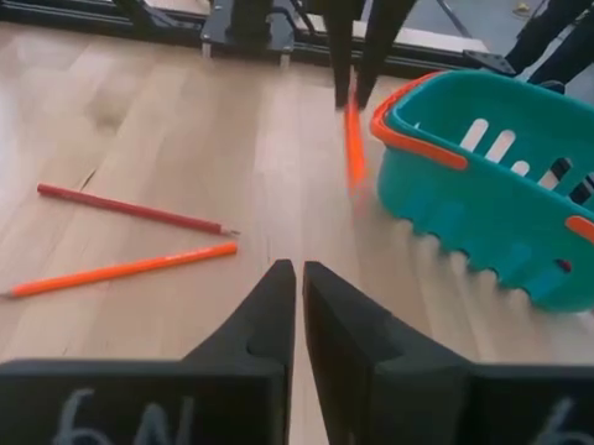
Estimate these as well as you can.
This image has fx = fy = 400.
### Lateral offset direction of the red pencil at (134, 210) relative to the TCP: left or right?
left

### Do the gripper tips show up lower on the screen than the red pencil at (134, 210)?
yes

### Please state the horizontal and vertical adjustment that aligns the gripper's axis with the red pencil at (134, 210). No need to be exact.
left by 11cm, then down by 5cm

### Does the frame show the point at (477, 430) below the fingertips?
yes

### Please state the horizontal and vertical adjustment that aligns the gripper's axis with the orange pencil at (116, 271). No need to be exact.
left by 11cm, then down by 8cm

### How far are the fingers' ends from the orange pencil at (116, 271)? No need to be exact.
approximately 21cm

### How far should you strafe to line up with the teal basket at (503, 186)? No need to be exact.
right by 15cm

